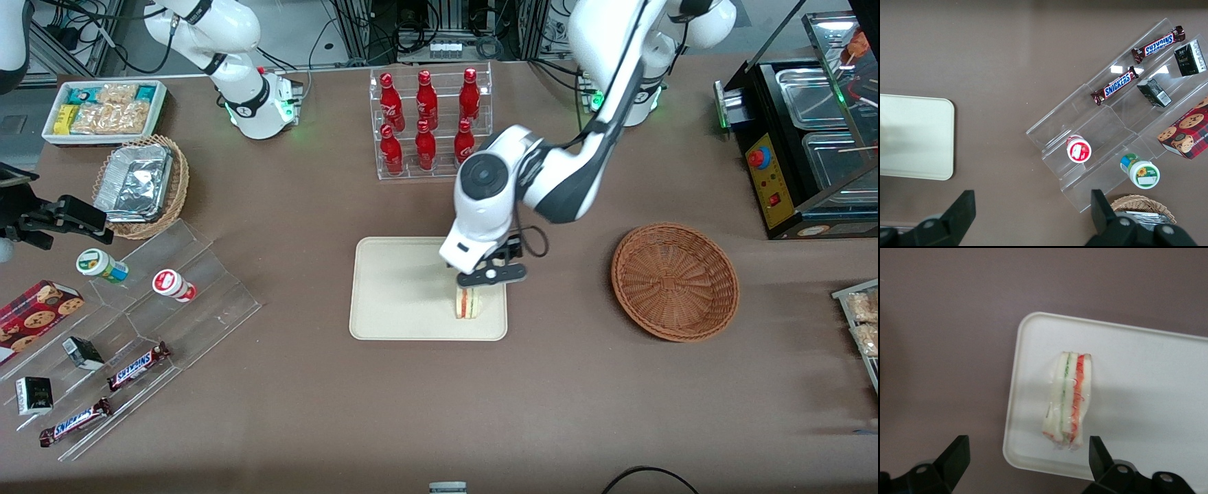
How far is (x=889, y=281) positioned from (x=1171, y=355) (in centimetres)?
47.3

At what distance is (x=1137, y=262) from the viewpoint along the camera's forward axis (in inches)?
12.24

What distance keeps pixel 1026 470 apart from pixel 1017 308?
0.921 ft

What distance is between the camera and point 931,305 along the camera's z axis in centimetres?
33.8

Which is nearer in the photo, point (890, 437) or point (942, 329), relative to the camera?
point (942, 329)

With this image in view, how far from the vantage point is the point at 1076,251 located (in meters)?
0.315

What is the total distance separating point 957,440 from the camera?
0.446ft

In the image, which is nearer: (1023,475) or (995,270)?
(995,270)

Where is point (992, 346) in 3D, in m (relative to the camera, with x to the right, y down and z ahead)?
(-0.086, -0.041, 0.340)

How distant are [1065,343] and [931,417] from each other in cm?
26.8

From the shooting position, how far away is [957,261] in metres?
0.327

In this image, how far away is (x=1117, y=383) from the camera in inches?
13.08

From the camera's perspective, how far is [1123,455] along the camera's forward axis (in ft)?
1.132

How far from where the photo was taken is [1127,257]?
311 mm

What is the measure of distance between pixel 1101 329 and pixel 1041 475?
272mm

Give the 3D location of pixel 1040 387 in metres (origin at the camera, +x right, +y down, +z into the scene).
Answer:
(-0.006, 0.028, 0.341)

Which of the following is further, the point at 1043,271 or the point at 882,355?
the point at 882,355

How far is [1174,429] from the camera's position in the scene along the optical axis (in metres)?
0.335

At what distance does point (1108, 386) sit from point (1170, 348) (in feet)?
0.376

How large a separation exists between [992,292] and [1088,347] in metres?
0.177

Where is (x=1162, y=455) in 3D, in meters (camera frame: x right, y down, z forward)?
(0.201, 0.144, 0.341)
